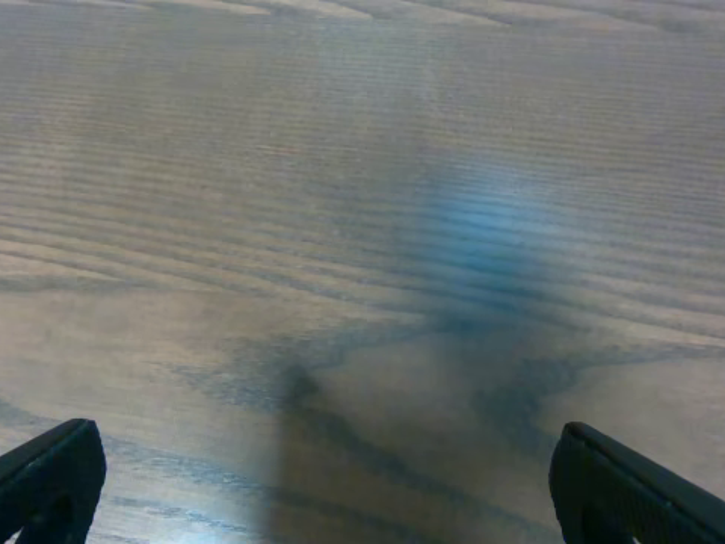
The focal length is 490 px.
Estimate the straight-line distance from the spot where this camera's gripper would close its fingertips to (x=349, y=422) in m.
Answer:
0.094

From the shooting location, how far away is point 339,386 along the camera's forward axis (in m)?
0.192

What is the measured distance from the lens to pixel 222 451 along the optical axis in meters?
0.180

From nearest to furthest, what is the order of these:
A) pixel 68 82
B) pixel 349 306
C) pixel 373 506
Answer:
pixel 373 506
pixel 349 306
pixel 68 82

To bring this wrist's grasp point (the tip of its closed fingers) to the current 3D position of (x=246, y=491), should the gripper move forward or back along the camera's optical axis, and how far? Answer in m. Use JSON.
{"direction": "forward", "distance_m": 0.080}

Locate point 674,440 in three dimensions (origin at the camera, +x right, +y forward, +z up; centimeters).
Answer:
(11.3, 18.6, -6.1)

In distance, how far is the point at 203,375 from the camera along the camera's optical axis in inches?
7.57

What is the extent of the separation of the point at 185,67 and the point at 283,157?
0.289 feet

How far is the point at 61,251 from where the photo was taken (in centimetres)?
21.5

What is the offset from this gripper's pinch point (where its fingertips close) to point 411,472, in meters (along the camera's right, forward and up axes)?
(0.026, 0.084, -0.038)

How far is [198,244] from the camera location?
0.713ft

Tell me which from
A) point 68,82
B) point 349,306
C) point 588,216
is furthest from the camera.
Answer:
point 68,82

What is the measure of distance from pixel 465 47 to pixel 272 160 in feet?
0.414

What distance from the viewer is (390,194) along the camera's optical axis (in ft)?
0.755

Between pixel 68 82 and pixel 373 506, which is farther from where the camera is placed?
pixel 68 82

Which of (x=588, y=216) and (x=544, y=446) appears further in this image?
(x=588, y=216)

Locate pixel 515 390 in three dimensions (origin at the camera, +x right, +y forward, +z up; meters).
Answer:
(0.058, 0.192, -0.045)

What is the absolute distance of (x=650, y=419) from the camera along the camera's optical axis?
189mm

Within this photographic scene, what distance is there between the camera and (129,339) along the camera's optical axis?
0.198 metres

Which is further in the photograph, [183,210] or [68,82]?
[68,82]

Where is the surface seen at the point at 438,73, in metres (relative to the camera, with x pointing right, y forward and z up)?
(0.040, 0.264, 0.105)

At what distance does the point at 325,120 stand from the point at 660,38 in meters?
0.188

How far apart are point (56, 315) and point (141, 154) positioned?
8.9cm

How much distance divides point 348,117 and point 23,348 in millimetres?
184

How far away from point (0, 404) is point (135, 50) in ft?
0.660

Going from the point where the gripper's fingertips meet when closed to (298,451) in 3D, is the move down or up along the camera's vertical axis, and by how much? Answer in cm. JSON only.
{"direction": "down", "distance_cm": 3.3}

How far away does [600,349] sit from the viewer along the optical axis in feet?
0.658
